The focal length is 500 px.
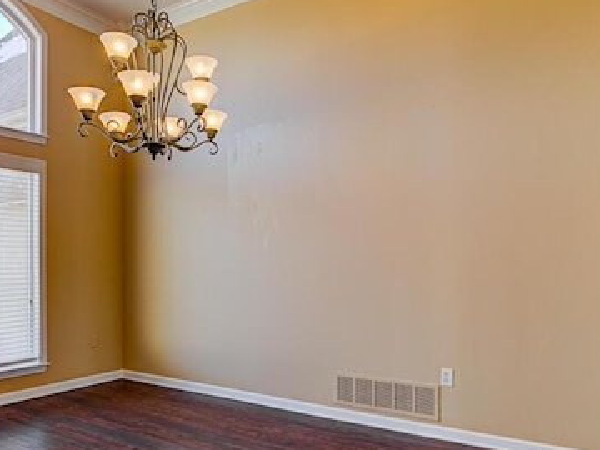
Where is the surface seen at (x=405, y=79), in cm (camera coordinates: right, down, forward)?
(74, -102, 371)

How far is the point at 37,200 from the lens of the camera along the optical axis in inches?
175

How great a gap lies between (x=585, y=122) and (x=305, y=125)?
1932 mm

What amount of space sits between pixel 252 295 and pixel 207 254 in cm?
63

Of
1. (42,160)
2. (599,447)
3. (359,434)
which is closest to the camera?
(599,447)

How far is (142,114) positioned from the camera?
3078 millimetres

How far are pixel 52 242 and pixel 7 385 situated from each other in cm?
133

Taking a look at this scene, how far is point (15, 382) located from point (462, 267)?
385cm

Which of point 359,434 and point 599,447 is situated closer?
point 599,447

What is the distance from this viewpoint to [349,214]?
12.7 feet

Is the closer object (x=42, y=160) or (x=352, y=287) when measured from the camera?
(x=352, y=287)

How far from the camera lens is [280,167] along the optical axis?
166 inches

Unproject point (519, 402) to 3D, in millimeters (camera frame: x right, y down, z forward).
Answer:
(1385, 1133, 3168)

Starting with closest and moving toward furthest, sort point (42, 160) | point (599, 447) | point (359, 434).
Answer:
1. point (599, 447)
2. point (359, 434)
3. point (42, 160)

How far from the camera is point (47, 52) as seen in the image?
4.60 meters

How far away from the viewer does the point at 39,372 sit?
14.3 ft

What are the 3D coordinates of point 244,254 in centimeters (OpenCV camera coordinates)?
(-50, 26, 437)

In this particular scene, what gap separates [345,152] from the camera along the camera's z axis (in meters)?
3.91

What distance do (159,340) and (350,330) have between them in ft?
6.93

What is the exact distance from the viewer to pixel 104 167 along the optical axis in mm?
5070

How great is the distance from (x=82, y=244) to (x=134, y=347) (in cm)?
119

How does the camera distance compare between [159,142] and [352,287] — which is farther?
[352,287]

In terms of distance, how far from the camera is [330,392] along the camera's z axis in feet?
12.6
